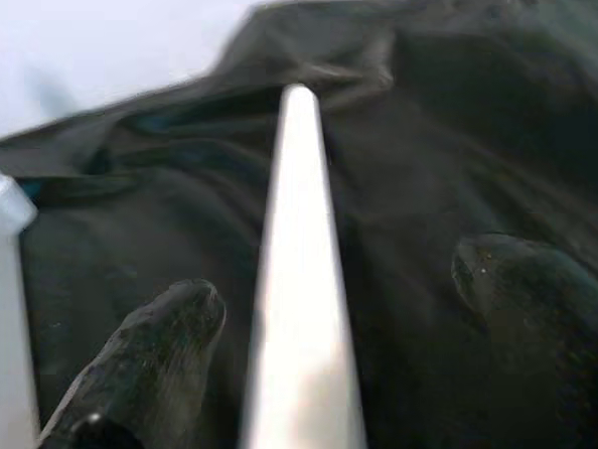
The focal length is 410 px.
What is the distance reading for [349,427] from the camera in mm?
106

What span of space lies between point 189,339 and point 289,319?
0.194 ft

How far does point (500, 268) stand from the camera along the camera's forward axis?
0.084 meters

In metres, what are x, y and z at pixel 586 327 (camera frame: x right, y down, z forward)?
(0.045, 0.016, 0.063)

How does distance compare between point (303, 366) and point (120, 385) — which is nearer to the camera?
point (120, 385)

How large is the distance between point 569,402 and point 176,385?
0.064m

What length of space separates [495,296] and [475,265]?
1.1 centimetres

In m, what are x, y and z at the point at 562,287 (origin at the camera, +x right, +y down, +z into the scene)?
(0.045, 0.011, 0.070)

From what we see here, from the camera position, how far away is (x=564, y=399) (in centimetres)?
6.4

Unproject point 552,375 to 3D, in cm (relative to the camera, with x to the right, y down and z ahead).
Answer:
(4.2, 2.5, 6.7)

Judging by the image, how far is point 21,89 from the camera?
19.46 inches

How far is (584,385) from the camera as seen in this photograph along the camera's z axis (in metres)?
0.062

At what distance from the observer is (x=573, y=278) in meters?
0.071

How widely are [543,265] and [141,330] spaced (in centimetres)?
7.5

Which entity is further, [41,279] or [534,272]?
[41,279]

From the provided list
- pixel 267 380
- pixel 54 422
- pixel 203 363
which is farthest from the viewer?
pixel 267 380

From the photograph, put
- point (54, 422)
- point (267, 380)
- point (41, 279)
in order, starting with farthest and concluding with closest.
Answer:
point (41, 279) → point (267, 380) → point (54, 422)

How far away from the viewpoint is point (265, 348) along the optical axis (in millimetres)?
128

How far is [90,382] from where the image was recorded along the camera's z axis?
0.201 ft

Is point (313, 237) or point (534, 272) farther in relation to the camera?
point (313, 237)

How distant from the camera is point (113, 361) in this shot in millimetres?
64

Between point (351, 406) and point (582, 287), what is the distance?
0.067 m

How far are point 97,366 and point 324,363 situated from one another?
0.073 m
